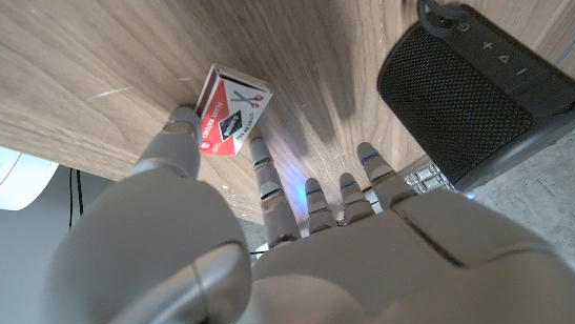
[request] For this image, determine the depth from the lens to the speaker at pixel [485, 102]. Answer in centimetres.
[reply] I'd estimate 13.0 centimetres.
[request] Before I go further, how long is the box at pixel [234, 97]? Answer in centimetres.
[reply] Probably 4.7 centimetres.
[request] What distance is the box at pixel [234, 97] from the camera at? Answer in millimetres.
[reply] The box at pixel [234, 97] sits about 127 millimetres away.
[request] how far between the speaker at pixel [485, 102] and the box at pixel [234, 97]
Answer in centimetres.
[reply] My estimate is 13.8 centimetres.
